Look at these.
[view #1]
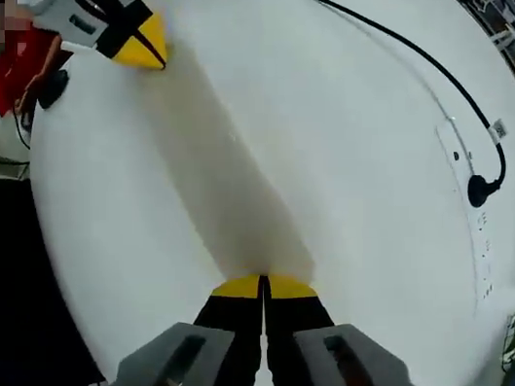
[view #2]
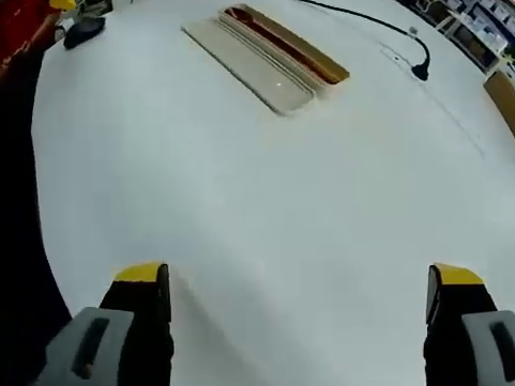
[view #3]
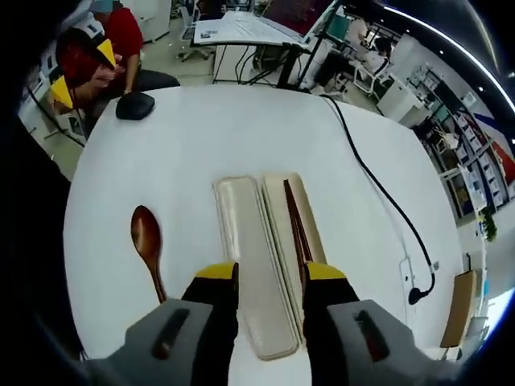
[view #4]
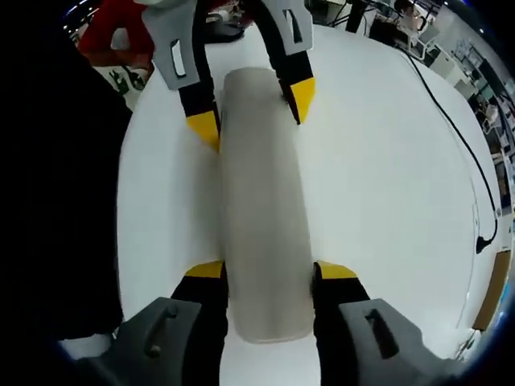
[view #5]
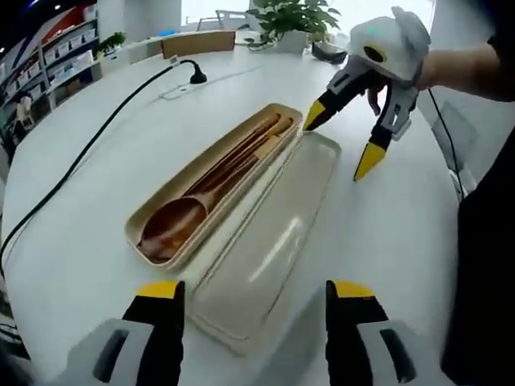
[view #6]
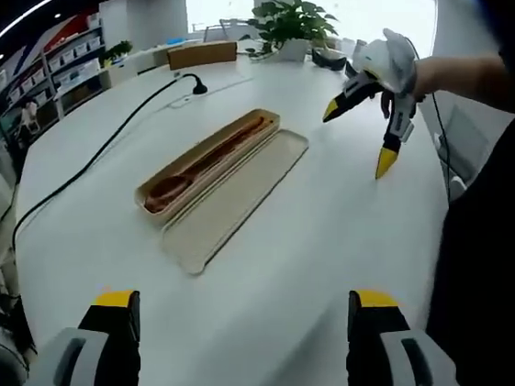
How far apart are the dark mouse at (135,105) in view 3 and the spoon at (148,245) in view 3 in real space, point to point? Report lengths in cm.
~26.4 cm
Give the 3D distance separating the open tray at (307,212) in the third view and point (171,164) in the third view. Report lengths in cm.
~19.4 cm
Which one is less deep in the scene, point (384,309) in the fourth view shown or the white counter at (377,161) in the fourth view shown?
point (384,309) in the fourth view shown
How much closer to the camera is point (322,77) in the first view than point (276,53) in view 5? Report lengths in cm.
48.3 cm
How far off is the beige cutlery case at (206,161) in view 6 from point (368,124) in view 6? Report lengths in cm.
~35.7 cm
